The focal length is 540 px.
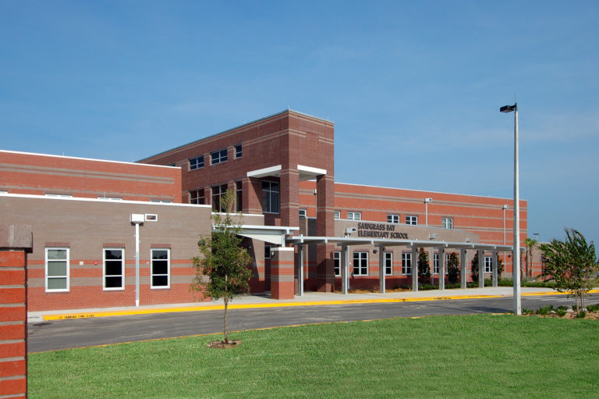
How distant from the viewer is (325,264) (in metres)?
37.4

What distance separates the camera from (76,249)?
25547 millimetres

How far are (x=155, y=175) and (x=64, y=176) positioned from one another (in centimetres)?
700

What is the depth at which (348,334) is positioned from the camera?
46.5ft

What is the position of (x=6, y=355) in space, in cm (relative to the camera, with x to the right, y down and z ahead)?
(-258, 137, 478)

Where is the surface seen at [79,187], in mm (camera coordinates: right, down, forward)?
(-15358, -815, 37875)

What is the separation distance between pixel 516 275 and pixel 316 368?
43.5 feet

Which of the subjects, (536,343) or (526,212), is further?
(526,212)

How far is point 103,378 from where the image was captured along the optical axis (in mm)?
10273

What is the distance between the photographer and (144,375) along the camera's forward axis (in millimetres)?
10391

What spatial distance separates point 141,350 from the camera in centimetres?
1280

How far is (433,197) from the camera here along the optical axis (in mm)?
58969

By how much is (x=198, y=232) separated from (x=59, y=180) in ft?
45.6

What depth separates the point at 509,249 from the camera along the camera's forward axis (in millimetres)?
49406

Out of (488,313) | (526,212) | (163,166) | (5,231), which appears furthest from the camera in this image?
(526,212)

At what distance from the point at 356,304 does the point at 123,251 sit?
12.0 m

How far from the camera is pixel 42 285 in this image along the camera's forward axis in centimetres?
2456

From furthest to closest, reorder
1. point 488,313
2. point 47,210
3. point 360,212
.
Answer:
1. point 360,212
2. point 47,210
3. point 488,313

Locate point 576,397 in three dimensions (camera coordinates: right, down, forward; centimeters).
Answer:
(474, 337, 928)

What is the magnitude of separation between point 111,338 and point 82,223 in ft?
38.2

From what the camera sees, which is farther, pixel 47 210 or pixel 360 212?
pixel 360 212

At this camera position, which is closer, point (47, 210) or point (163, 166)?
point (47, 210)

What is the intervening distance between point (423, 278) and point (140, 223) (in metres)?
27.8
